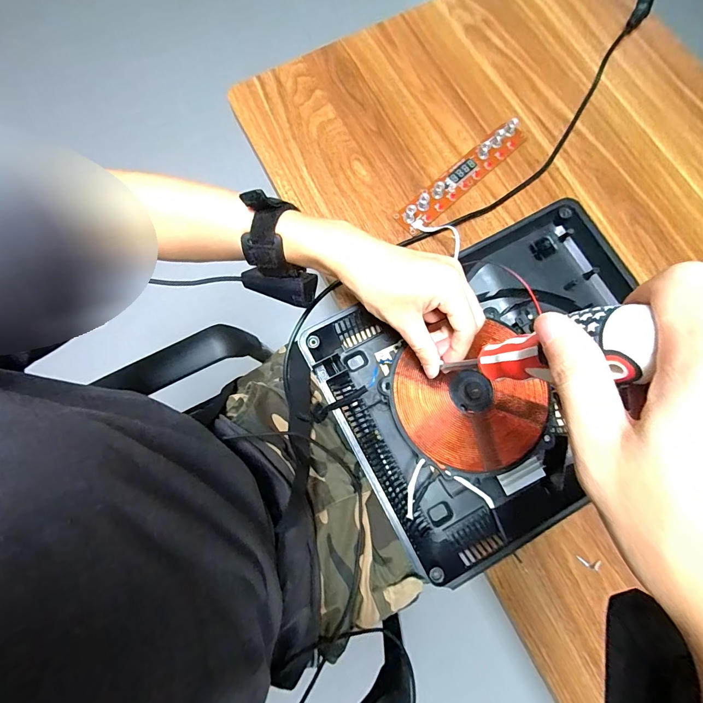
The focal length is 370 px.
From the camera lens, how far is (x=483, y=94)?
0.513m

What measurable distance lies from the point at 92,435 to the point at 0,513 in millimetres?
76

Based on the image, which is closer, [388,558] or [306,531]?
[306,531]

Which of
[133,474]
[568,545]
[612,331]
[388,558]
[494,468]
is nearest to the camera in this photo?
[612,331]

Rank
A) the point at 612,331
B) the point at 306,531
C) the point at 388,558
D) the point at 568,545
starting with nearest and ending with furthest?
the point at 612,331
the point at 568,545
the point at 306,531
the point at 388,558

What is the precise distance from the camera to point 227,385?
65.4 centimetres

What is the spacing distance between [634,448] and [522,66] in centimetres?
61.1

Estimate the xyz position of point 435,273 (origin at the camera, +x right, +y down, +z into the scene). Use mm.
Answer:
(65, -61, 287)

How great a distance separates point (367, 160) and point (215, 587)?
0.498m

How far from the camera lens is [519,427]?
0.358 meters

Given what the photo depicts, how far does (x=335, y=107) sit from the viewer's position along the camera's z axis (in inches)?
19.94

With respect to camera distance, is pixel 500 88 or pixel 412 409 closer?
pixel 412 409

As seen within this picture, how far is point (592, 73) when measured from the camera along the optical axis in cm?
51.0

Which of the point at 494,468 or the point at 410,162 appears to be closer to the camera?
the point at 494,468

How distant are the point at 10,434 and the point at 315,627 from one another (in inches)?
17.69

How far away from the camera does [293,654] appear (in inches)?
18.75

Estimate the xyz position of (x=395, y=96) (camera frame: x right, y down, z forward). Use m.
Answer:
(0.061, -0.351, 0.512)

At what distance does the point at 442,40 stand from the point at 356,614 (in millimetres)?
824

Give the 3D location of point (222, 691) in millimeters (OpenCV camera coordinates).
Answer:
(-93, 244, 266)

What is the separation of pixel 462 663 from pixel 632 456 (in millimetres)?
570

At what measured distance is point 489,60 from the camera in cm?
52.5

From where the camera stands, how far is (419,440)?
35.5 cm

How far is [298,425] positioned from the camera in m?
0.559
